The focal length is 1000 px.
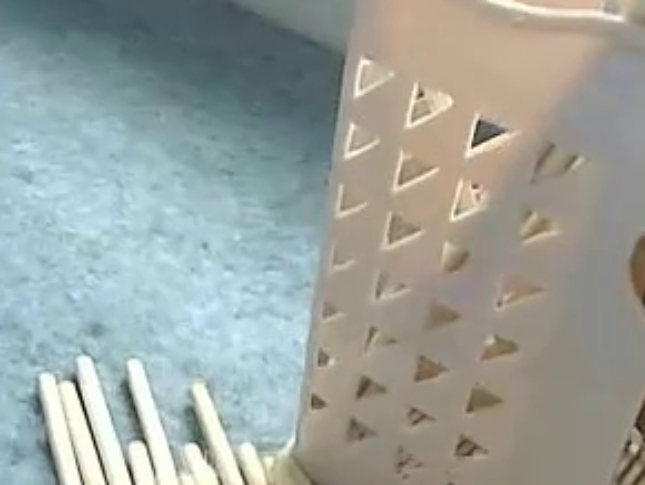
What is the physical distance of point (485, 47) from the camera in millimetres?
203

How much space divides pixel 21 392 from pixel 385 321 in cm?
12.9

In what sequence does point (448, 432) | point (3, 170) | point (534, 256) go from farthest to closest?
point (3, 170)
point (448, 432)
point (534, 256)

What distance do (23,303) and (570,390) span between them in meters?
0.21

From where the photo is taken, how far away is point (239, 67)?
0.56 meters

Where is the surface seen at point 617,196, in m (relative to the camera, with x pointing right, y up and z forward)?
(0.058, 0.009, 0.196)

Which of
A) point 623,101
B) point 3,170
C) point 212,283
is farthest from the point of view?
point 3,170

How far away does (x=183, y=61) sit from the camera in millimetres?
559

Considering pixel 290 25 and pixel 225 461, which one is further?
pixel 290 25

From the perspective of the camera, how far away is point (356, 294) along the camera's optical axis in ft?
0.82

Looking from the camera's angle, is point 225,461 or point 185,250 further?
point 185,250

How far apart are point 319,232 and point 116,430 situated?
150 millimetres

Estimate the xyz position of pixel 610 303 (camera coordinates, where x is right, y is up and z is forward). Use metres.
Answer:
(0.060, -0.013, 0.205)

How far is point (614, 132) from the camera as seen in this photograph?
191 millimetres

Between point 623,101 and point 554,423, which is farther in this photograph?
point 554,423

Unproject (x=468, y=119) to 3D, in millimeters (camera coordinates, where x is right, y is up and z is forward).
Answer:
(31, 26, 212)

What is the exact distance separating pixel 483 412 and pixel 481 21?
92mm

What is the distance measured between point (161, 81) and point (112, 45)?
0.152 feet

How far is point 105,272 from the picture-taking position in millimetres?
375

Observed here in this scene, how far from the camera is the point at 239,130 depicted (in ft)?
1.63

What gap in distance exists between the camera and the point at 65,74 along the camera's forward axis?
1.693 feet

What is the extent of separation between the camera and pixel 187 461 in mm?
287
